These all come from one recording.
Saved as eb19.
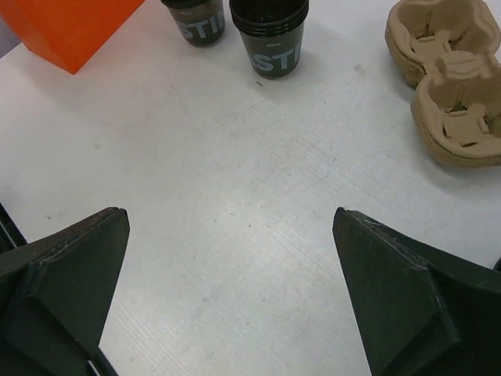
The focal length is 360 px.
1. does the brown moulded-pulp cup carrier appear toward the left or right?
right
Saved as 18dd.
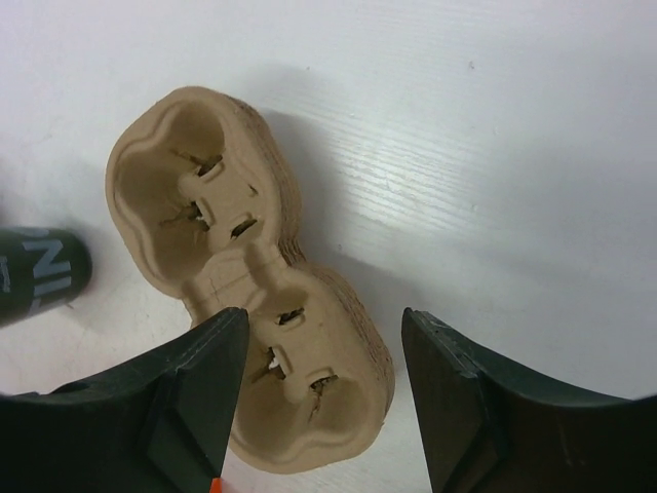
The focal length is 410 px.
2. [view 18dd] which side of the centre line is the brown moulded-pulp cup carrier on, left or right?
left
